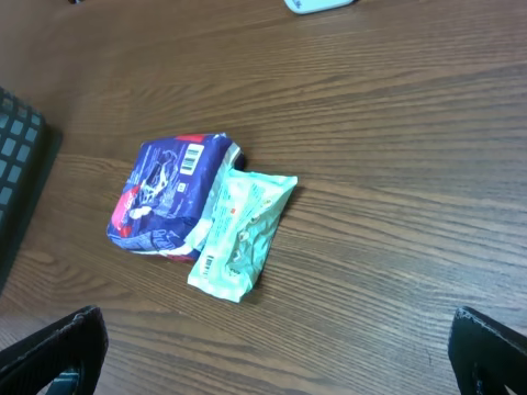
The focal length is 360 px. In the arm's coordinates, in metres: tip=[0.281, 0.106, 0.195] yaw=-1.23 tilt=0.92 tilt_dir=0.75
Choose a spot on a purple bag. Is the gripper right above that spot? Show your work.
Purple bag: pixel (160, 224)
Going straight down, the gripper lands at: (403, 336)
Error right in the image ~ -0.201 m
Error up in the image ~ 0.100 m
Image right, in the arm's axes = (cos(yaw), sin(yaw)) = (cos(-1.23), sin(-1.23)) = (0.334, -0.942)
Image up, in the arm's axes = (-sin(yaw), cos(yaw)) = (0.942, 0.334)
Move = error right * image right + error up * image up = -0.201 * (0.334, -0.942) + 0.100 * (0.942, 0.334) = (0.027, 0.223) m
Goal = tip + move = (0.281, 0.106) + (0.027, 0.223) = (0.308, 0.329) m
Length of the move = sqrt(0.027**2 + 0.223**2) = 0.225 m
Lined up (within 0.02 m)? 0.225 >= 0.02, so no
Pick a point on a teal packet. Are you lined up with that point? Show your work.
Teal packet: pixel (255, 192)
Going straight down, the gripper lands at: (403, 336)
Error right in the image ~ -0.114 m
Error up in the image ~ 0.126 m
Image right, in the arm's axes = (cos(yaw), sin(yaw)) = (cos(-1.23), sin(-1.23)) = (0.334, -0.942)
Image up, in the arm's axes = (-sin(yaw), cos(yaw)) = (0.942, 0.334)
Move = error right * image right + error up * image up = -0.114 * (0.334, -0.942) + 0.126 * (0.942, 0.334) = (0.081, 0.149) m
Goal = tip + move = (0.281, 0.106) + (0.081, 0.149) = (0.362, 0.255) m
Length of the move = sqrt(0.081**2 + 0.149**2) = 0.170 m
Lined up (within 0.02 m)? 0.170 >= 0.02, so no
